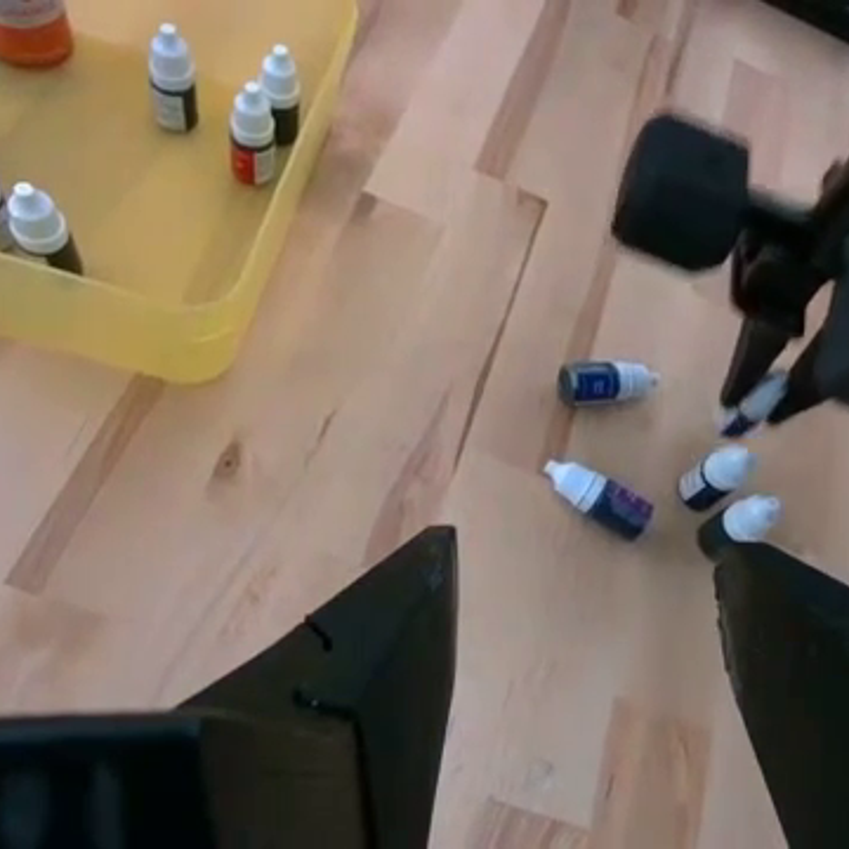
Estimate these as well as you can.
### What's the lateral misalignment of the yellow tray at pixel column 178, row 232 relative to the jaws, in cm?
Left 16.4 centimetres.

### In the approach direction, what's the distance between the fingertips and the yellow tray, in cm?
24.4 centimetres.

### how far up or down should you move the gripper, in its own frame, to line up on the yellow tray, in cm?
Up 2.4 centimetres.

